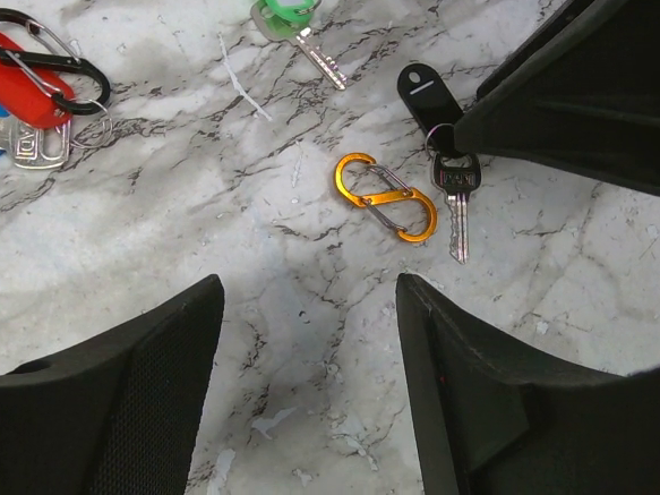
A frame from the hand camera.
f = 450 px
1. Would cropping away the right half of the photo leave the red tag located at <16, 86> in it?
Yes
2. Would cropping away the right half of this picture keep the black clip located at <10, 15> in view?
Yes
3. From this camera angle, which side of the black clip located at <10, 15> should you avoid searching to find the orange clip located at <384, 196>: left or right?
Left
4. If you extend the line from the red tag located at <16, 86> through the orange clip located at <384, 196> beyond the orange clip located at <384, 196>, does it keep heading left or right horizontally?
Right
